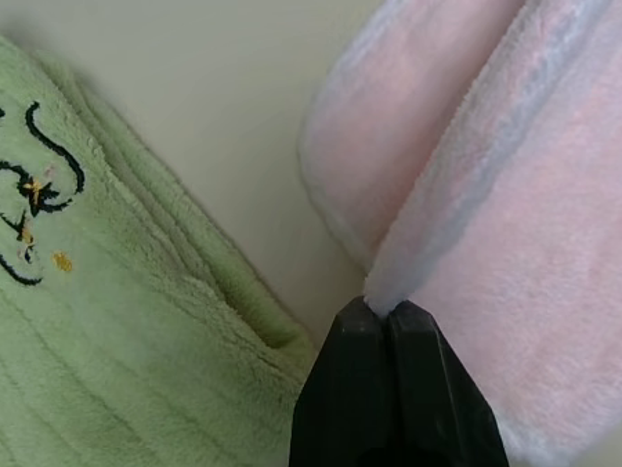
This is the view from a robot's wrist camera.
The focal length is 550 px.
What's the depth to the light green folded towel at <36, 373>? 151 mm, roughly.
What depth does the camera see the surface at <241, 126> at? Roughly 192 mm.
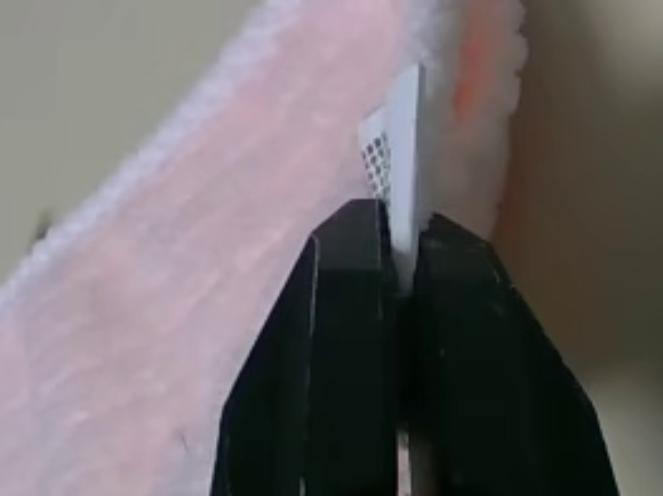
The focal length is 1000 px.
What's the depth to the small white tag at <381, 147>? 123 mm, roughly.
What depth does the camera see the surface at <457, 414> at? Roughly 89 mm.
